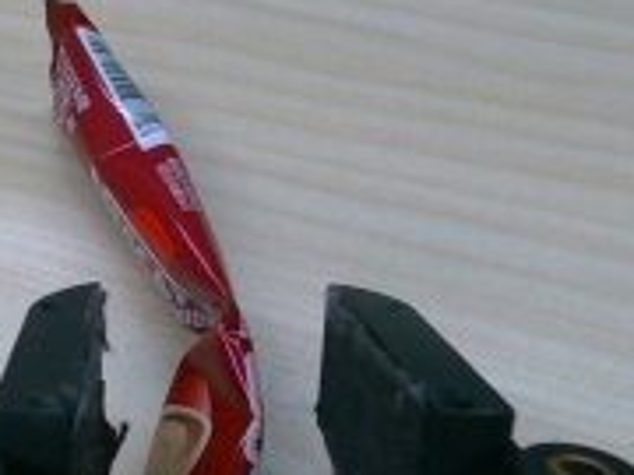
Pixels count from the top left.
Report the depth value at the red sachet located at (160, 251). Report lengths in mm. Roughly is fine. Answer in a sentence. From the look of it, the red sachet located at (160, 251) is 120 millimetres from the camera.
Find the real distance, not the image one, between point (501, 276) and the red sachet located at (160, 251). Report lengths in mm. Roughly is fine. Answer in a sentence. The distance of point (501, 276) from the red sachet located at (160, 251) is about 65 millimetres.
Where along the depth axis is point (156, 452), counting from the camera? Report lengths in mm. Roughly is fine. Answer in a sentence. From the lens, point (156, 452) is about 106 millimetres away.
What depth does the camera see point (79, 262) at? Report lengths in mm. Roughly is fine. Answer in a sentence. The camera sees point (79, 262) at a depth of 144 millimetres.
